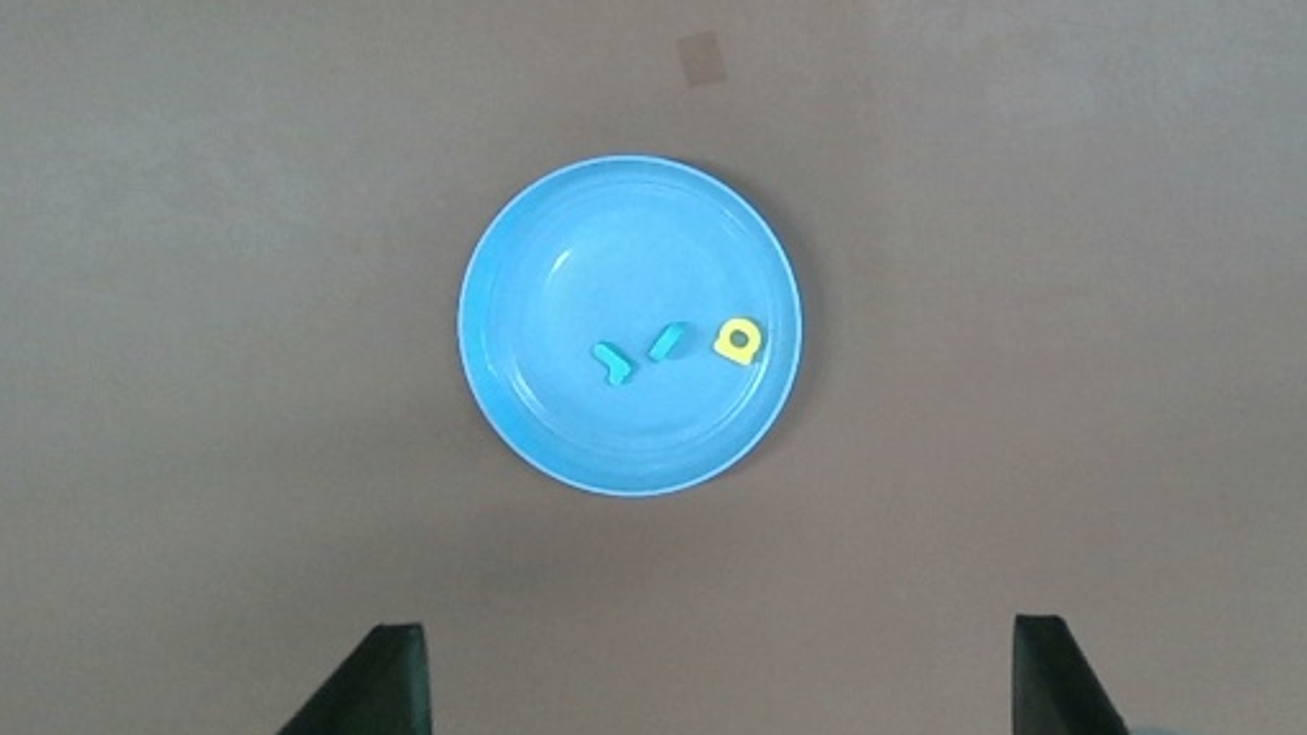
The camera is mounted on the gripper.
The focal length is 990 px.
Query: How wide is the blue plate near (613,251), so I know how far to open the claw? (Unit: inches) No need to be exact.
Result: Close to 8 inches.
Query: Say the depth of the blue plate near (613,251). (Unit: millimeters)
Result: The camera is 587 millimeters from the blue plate near (613,251).
